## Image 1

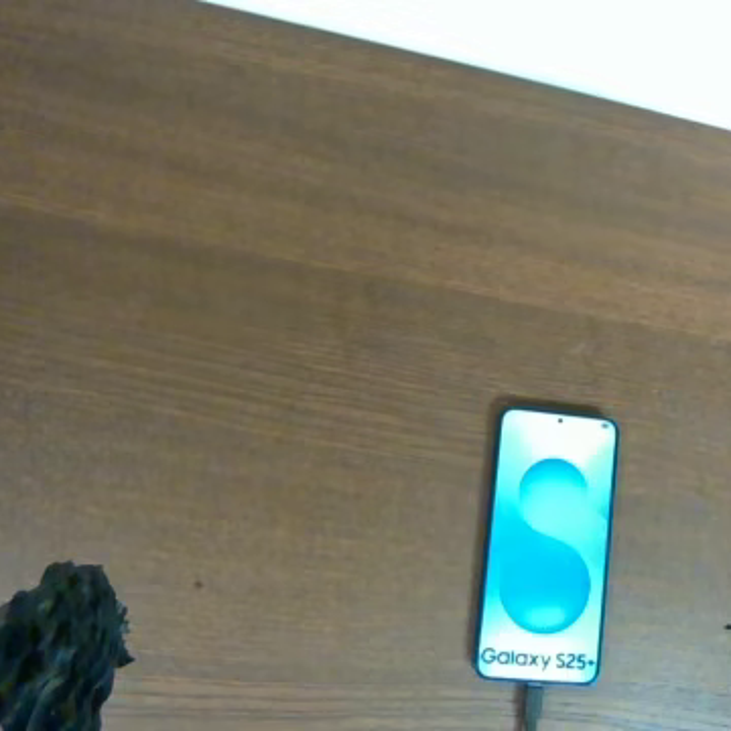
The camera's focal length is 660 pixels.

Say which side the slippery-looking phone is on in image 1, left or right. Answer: right
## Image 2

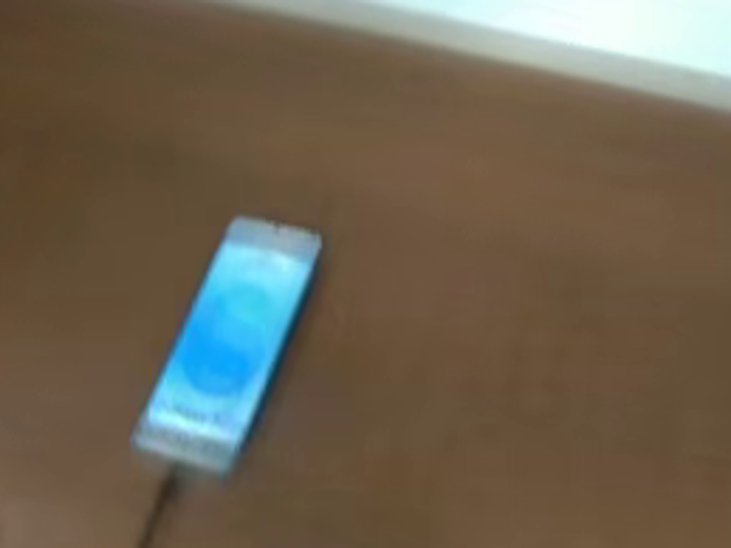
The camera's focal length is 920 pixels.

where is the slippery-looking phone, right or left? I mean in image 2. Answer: left
